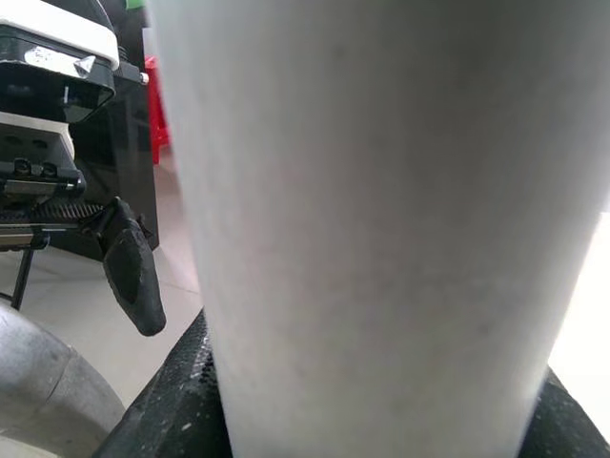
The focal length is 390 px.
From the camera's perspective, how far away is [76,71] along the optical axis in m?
0.146

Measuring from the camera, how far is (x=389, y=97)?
0.043 metres

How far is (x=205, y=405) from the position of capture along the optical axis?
0.207ft

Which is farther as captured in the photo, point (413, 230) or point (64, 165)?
point (64, 165)

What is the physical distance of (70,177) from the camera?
17.9 cm

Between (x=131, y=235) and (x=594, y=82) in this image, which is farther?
(x=131, y=235)

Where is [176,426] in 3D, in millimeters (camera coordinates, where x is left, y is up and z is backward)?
(20, -31, -58)

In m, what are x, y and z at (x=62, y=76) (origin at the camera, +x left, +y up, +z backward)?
(0.091, 0.056, -0.143)

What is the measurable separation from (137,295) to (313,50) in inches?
7.17

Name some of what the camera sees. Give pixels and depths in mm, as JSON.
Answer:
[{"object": "leg", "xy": [381, 218], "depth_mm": 48}]

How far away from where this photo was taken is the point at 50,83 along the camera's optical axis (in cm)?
14.5

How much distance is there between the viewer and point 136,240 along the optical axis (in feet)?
0.672

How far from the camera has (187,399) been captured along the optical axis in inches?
2.45

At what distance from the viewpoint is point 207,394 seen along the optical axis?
6.5 cm

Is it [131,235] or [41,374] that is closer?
[131,235]

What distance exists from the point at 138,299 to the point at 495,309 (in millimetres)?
180

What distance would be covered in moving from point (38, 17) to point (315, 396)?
15.8 centimetres

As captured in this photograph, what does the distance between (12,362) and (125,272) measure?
0.183 meters
